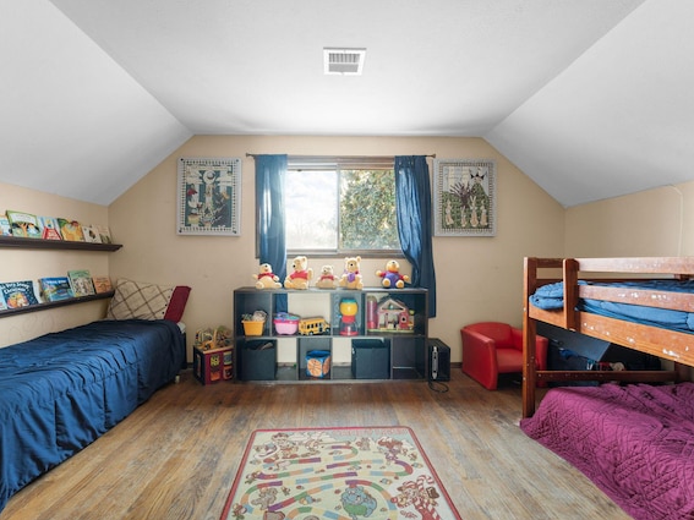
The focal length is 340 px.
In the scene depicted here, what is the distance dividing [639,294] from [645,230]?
164cm

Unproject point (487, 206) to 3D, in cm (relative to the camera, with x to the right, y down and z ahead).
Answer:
(145, -56, 356)

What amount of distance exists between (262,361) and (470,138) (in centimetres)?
306

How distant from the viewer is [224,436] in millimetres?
2150

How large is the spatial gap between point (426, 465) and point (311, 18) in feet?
8.28

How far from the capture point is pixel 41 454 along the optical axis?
5.43 feet

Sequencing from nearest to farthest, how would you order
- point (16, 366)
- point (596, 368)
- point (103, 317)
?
1. point (16, 366)
2. point (596, 368)
3. point (103, 317)

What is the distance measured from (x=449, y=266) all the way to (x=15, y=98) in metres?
3.59

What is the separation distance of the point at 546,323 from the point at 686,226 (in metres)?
1.20

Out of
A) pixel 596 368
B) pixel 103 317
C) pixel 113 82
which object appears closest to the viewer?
pixel 113 82

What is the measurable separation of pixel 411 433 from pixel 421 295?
1371 millimetres

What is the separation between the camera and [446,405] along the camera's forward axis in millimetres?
2679

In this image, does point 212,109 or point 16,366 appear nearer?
point 16,366

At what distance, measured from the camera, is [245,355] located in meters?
3.06

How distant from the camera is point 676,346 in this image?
1440 mm

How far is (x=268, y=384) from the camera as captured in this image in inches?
119

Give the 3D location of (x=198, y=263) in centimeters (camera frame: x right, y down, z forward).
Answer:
(-154, 4, 341)

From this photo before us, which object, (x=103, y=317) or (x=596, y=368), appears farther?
(x=103, y=317)

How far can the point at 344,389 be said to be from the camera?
2.97 m

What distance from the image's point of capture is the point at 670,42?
177cm

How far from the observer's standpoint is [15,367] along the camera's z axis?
6.08ft

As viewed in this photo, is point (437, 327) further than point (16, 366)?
Yes

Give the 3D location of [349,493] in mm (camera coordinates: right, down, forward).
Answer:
(7, 1143, 1650)
